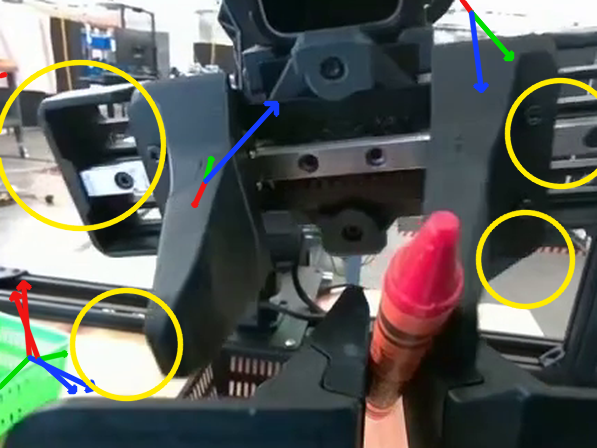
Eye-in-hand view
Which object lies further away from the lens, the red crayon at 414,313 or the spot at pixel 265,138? spot at pixel 265,138
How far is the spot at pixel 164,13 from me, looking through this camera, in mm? 5088
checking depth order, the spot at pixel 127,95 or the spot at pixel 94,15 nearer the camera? spot at pixel 127,95
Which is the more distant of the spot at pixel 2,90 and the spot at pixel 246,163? spot at pixel 2,90
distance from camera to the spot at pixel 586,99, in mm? 124
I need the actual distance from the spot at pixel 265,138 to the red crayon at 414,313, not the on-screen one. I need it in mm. 95
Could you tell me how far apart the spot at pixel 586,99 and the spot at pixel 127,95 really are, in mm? 135
